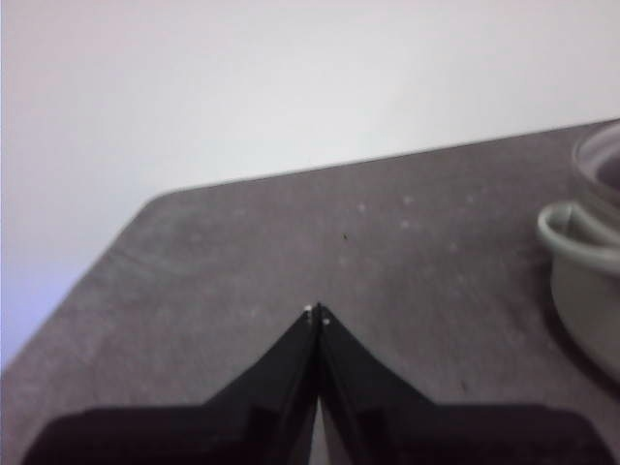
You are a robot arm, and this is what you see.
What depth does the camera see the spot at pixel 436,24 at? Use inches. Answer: It's 27.4 inches away.
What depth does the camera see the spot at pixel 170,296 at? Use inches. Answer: It's 19.9 inches away.
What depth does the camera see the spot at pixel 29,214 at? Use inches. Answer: It's 31.7 inches away.
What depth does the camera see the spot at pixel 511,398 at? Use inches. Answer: It's 12.2 inches away.
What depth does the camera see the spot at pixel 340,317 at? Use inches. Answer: It's 16.6 inches away.
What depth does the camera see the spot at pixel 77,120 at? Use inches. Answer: It's 29.2 inches away.
